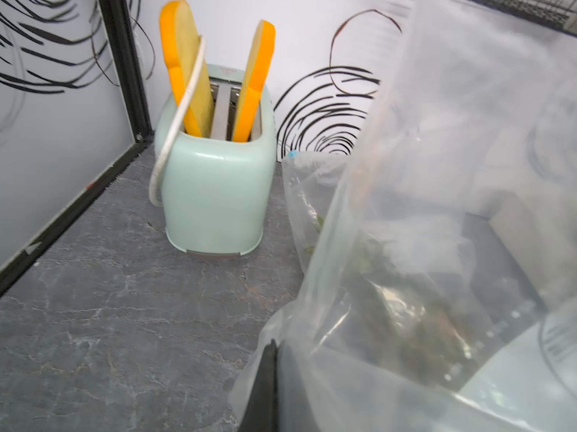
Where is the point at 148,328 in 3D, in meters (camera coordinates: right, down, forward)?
(-0.156, 0.117, 0.259)

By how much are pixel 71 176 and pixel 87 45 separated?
19.4cm

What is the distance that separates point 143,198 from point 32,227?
150 millimetres

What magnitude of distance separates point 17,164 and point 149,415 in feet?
1.095

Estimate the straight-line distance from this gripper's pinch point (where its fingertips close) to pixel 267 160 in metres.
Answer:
0.186

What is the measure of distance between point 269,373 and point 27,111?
434mm

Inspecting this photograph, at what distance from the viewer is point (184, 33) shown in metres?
0.220

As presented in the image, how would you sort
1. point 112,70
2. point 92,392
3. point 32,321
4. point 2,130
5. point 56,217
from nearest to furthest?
1. point 92,392
2. point 32,321
3. point 2,130
4. point 56,217
5. point 112,70

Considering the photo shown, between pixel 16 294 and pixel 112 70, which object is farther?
pixel 112 70

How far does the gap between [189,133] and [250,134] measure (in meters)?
0.064

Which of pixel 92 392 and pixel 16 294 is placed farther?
pixel 16 294

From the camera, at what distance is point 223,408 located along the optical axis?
231 millimetres

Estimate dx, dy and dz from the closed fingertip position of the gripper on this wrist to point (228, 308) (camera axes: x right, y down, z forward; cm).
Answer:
(-7.0, 5.6, 19.9)

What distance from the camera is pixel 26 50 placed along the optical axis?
282 mm

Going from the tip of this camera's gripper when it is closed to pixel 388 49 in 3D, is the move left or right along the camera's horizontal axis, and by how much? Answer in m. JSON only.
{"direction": "right", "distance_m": 0.167}

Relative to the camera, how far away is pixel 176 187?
239 millimetres

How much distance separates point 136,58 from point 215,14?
0.171m

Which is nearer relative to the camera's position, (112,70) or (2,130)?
(2,130)

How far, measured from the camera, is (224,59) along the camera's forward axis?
17.02 inches

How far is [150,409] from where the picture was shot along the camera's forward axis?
0.217m

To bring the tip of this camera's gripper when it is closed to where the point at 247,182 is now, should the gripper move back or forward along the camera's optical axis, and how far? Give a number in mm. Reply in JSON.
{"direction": "forward", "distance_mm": 152}

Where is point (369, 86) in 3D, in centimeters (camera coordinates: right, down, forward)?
(14.4, -21.7, 44.3)

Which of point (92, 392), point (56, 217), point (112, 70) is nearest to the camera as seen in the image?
point (92, 392)

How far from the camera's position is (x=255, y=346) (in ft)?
0.899

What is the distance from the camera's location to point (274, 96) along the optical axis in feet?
1.536

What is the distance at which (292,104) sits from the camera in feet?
1.556

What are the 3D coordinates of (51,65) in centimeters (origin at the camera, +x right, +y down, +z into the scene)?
(-32.4, -19.3, 31.5)
